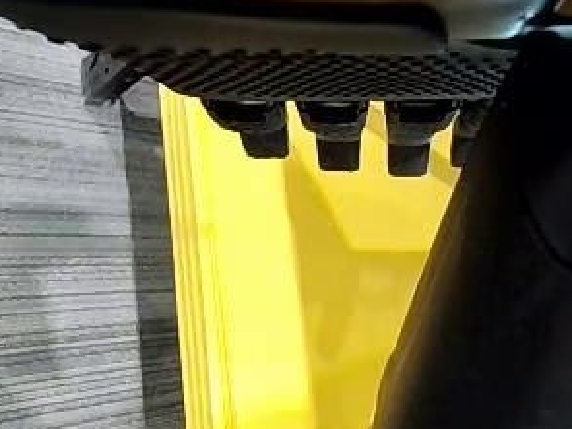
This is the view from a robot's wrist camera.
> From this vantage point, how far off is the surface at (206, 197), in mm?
Approx. 468mm
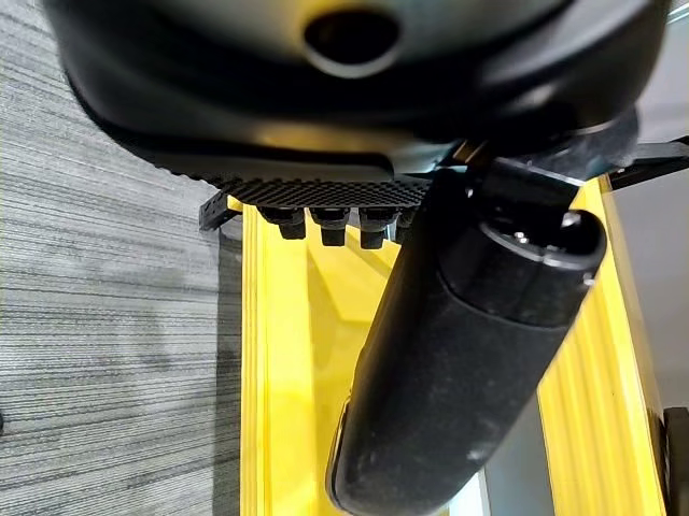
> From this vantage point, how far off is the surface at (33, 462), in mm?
Approx. 411mm
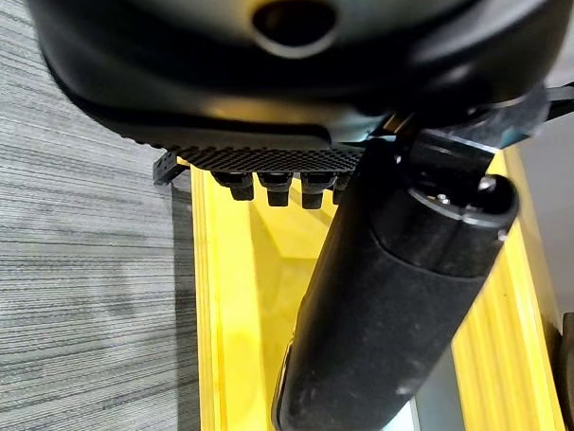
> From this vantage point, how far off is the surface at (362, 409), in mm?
Approx. 73mm
